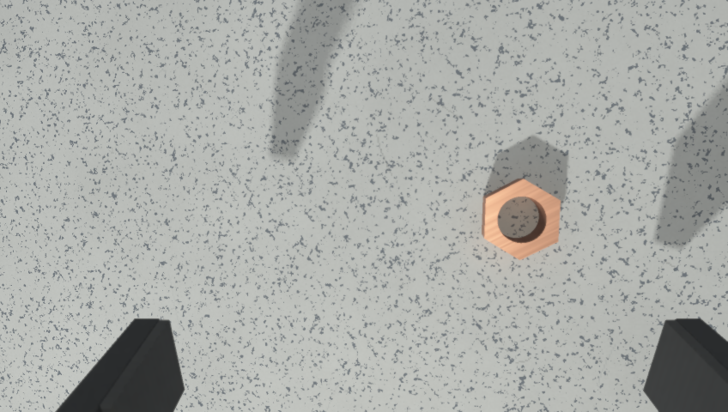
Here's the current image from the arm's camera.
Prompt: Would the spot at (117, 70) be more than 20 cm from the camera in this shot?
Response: No

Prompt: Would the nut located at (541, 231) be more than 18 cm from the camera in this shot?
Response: No

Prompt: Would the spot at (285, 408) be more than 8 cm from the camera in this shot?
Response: Yes

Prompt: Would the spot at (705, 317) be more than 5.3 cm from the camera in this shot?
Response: Yes

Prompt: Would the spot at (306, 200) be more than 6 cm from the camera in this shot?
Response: Yes

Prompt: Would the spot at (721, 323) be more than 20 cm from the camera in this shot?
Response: No

